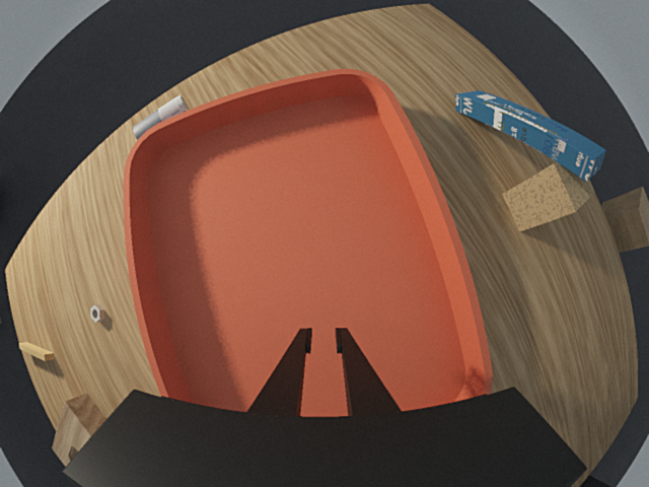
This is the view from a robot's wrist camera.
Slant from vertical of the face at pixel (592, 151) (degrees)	54 degrees
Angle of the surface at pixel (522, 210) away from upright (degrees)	0 degrees
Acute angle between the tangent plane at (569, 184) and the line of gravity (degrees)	88 degrees
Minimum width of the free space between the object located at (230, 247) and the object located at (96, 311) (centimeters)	8.2 cm
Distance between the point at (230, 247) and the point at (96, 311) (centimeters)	18.2 cm
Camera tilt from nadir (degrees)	10 degrees
